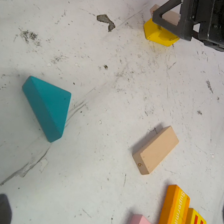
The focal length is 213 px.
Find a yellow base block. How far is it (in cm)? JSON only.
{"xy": [159, 35], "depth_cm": 35.9}
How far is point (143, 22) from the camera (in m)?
0.376
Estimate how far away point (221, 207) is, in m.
0.328
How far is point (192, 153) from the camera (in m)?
0.332
